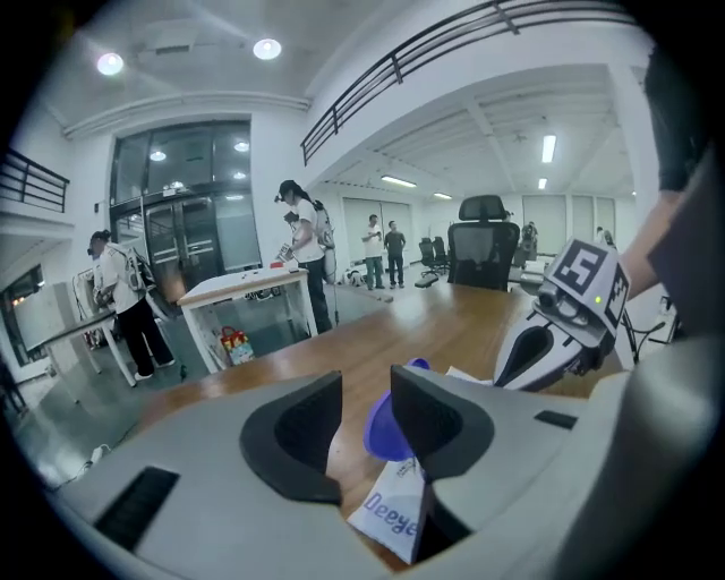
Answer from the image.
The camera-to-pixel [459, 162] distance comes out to 2.82m.
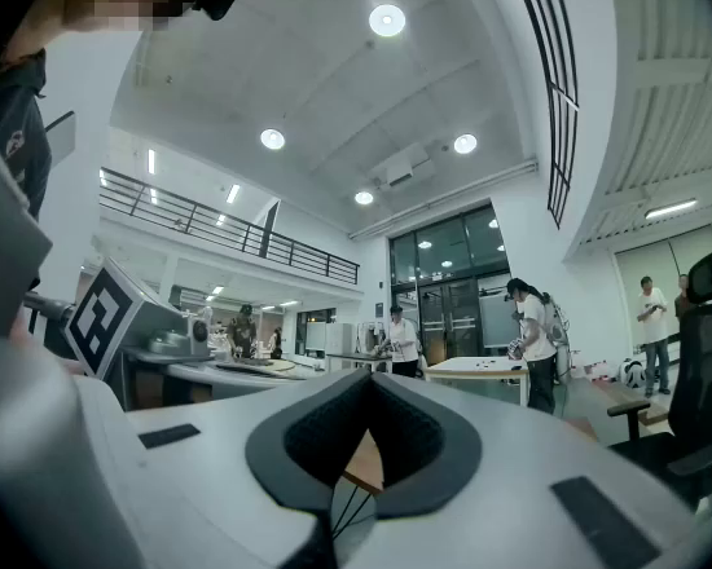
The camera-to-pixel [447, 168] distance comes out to 4.13m.
